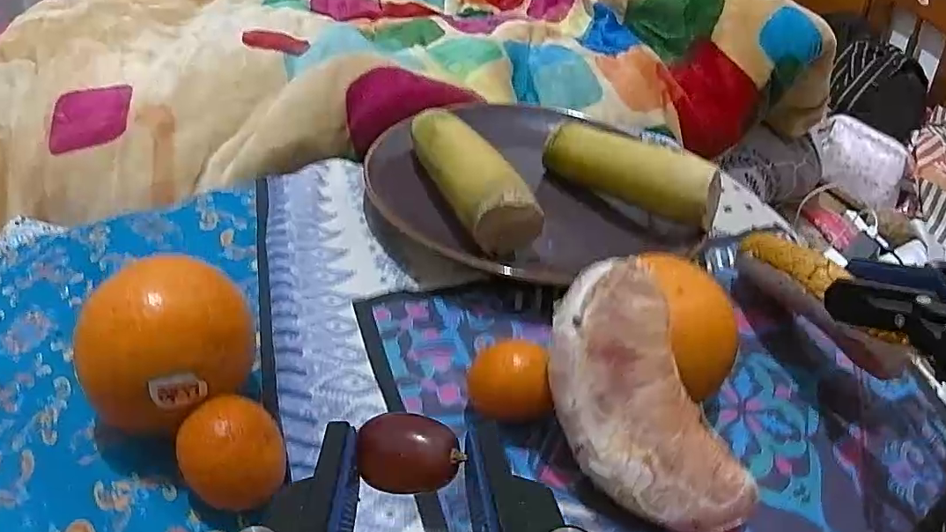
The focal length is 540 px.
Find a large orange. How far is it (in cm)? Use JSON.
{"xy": [699, 321], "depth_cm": 17.2}
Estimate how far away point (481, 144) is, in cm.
27.6
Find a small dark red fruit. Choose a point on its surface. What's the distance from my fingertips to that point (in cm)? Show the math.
Where the fingertips would meet: pixel (413, 441), depth: about 13.1 cm
Small dark red fruit: pixel (410, 454), depth: about 11.0 cm
Ahead = object depth - fingertip depth = 11.0 - 13.1 = -2.1 cm
Right of the fingertips: about -0.1 cm
Down from the fingertips: about -0.3 cm
Straight-line distance = sqrt(ahead^2 + right^2 + down^2) = sqrt((-2.1)^2 + (-0.1)^2 + (-0.3)^2) = 2.1 cm
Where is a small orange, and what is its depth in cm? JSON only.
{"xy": [231, 465], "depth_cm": 15.0}
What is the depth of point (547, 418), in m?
0.192
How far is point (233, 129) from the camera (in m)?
0.461
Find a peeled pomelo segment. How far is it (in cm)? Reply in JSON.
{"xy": [641, 410], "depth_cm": 15.8}
